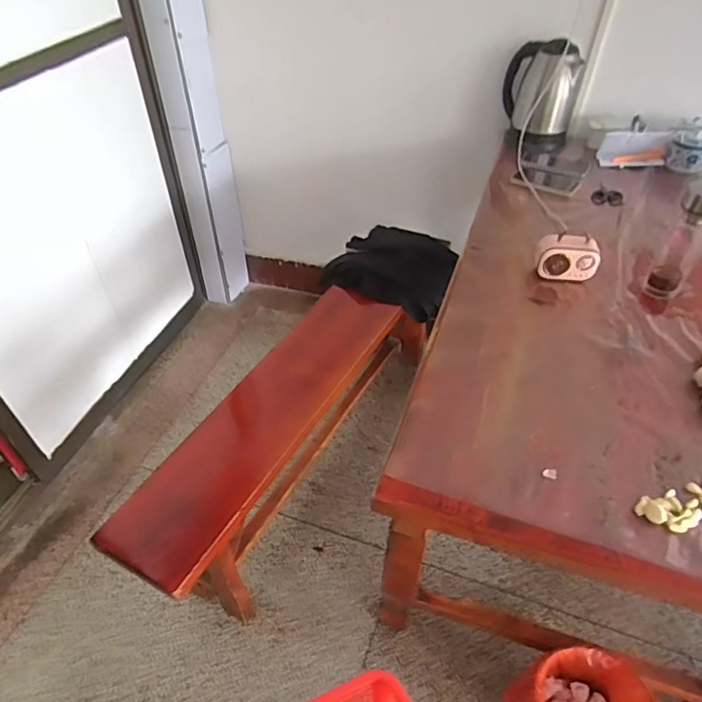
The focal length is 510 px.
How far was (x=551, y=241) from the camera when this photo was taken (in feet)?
3.498

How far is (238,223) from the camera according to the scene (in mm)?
2259

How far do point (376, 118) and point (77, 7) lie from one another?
0.918 m

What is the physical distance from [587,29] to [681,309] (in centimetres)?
80.7

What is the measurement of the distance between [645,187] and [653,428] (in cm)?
85.2

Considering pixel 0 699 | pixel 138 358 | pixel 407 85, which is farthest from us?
pixel 138 358

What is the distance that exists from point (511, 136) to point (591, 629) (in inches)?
52.80

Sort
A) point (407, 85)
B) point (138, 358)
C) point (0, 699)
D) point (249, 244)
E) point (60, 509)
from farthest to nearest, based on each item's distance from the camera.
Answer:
point (249, 244)
point (138, 358)
point (407, 85)
point (60, 509)
point (0, 699)

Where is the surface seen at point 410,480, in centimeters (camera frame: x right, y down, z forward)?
(8.3, 18.8, 72.2)

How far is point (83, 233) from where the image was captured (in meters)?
1.556

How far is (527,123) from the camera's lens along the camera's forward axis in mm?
1535

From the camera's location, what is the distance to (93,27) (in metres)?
1.487

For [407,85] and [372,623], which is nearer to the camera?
[372,623]

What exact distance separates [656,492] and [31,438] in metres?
1.566

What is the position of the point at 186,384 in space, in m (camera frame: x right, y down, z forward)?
(-0.640, 0.135, 1.934)

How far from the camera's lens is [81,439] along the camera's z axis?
1.680 meters

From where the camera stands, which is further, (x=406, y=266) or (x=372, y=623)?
(x=406, y=266)

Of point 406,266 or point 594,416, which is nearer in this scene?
point 594,416

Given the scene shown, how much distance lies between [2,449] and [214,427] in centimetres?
70.5

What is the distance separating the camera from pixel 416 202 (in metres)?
1.907

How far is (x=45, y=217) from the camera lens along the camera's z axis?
1.426 metres

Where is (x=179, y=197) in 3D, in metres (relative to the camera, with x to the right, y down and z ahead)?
(-0.651, -0.563, 1.973)

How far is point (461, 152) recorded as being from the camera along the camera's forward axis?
5.630ft
